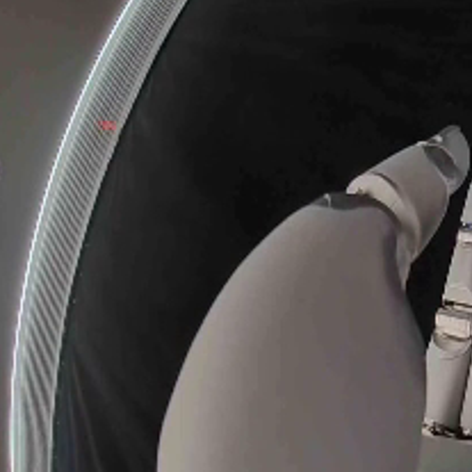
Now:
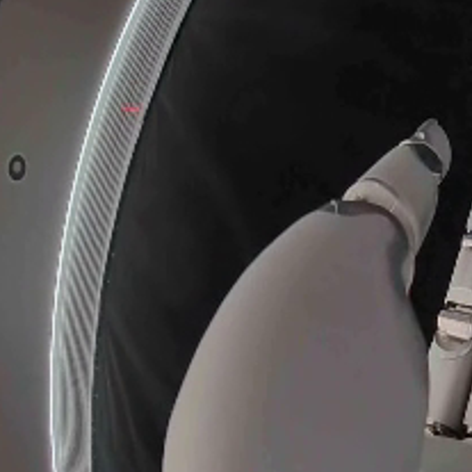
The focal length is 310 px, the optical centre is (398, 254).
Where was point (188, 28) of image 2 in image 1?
[168, 49]
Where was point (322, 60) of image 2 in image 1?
[303, 87]
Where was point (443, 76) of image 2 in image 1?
[419, 106]
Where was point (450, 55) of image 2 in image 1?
[426, 88]
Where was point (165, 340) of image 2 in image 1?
[132, 362]
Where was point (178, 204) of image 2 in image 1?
[152, 222]
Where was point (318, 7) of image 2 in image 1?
[300, 38]
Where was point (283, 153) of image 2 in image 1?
[262, 175]
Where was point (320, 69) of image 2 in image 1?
[300, 96]
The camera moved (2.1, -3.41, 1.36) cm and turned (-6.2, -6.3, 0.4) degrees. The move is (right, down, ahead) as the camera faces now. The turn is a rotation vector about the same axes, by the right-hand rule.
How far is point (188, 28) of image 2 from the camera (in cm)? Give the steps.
In image 1: (168, 49)
Lens distortion: too large to triangulate
Depth by eye ≈ 99.3 cm
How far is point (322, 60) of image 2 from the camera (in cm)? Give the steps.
In image 1: (303, 87)
Lens distortion: too large to triangulate
Depth by eye ≈ 69.8 cm
